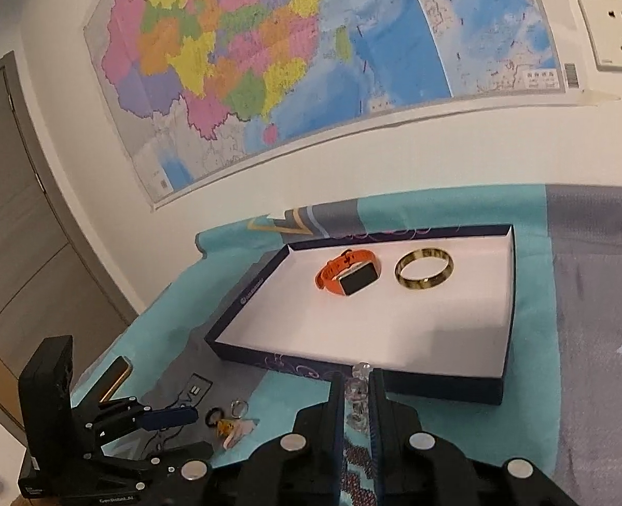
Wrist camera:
From where the camera stands, is pixel [327, 206] or pixel [94, 229] closer? Answer in a sentence.
=> Pixel [327, 206] and pixel [94, 229] differ in depth, and the closer of them is pixel [327, 206].
distance camera pixel [536, 65]
Answer in a sentence.
=> In camera coordinates, pixel [536, 65] has a depth of 23 centimeters.
What is the true 3D distance from pixel [536, 65] to pixel [94, 229]? Tell me briefly.
=> Straight-line distance, pixel [536, 65] to pixel [94, 229]: 164 centimeters.
What distance is pixel [533, 278] from the camera at? Answer in a sentence.
=> The depth of pixel [533, 278] is 24 centimeters.
Between pixel [327, 206] and pixel [500, 438], what's the distance? Answer in a sentence.
=> The 3D distance between pixel [327, 206] and pixel [500, 438] comes to 40 centimeters.
